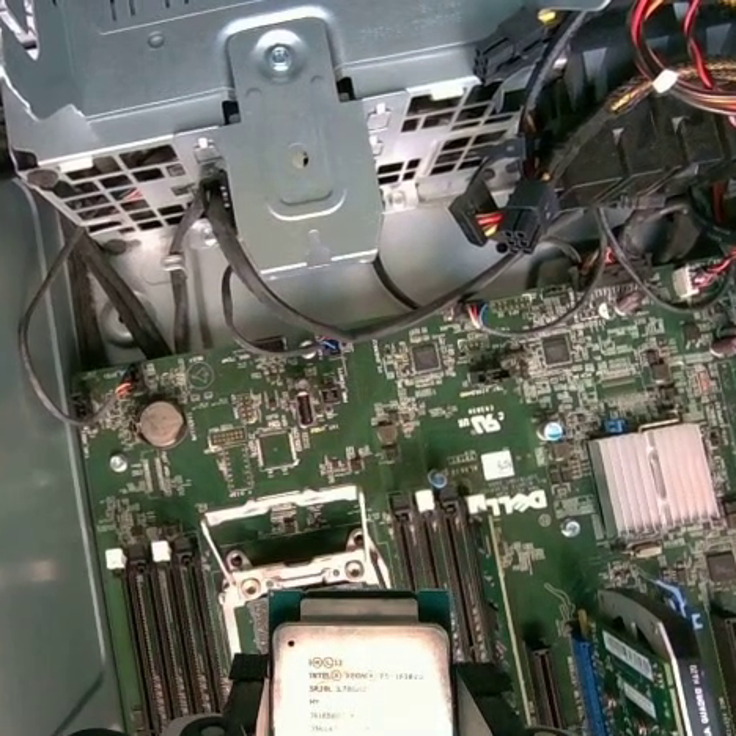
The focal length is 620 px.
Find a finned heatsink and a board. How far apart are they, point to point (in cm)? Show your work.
Finned heatsink: pixel (651, 472), depth ≈ 26.5 cm
Board: pixel (452, 433), depth ≈ 27.9 cm
Gap across the image ≈ 8.4 cm
Depth gap = 27.9 - 26.5 = 1.4 cm
Straight-line distance = √(gap across the image² + depth gap²) = √(8.4² + 1.4²) = 8.5 cm
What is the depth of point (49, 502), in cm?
25.2
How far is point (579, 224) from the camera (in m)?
0.283
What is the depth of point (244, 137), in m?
0.207
